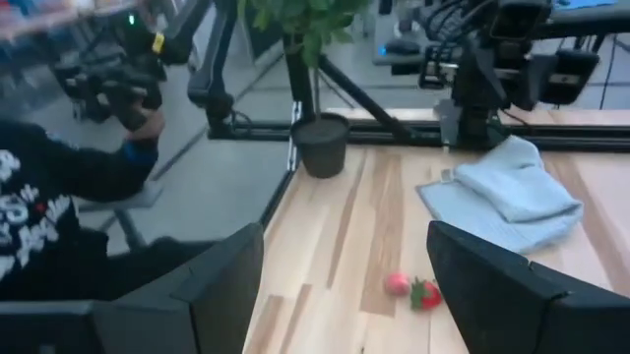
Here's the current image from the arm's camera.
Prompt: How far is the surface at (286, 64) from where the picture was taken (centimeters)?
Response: Estimated at 60 cm.

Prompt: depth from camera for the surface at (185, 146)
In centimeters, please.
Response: Maybe 261 cm.

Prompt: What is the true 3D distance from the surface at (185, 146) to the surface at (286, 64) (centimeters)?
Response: I'd say 225 cm.

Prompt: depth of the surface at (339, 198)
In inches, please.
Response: The camera is 24 in from the surface at (339, 198).

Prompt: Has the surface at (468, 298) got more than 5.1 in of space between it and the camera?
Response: Nope

